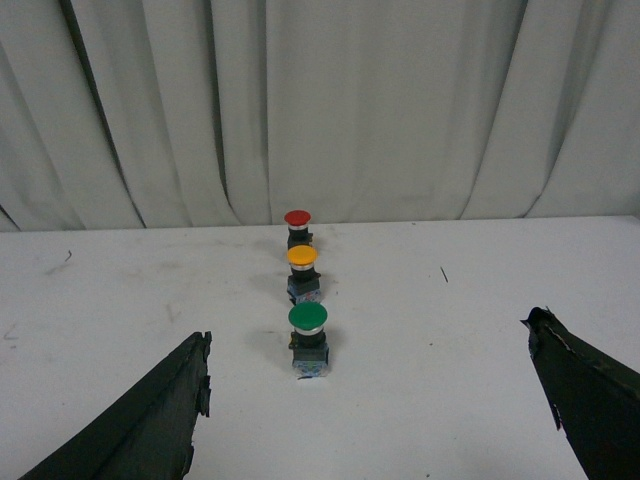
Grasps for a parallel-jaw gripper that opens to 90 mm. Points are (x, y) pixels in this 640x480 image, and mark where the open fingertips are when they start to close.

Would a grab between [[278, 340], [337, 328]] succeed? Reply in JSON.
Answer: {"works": true}

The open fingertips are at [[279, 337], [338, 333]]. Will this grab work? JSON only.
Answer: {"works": true}

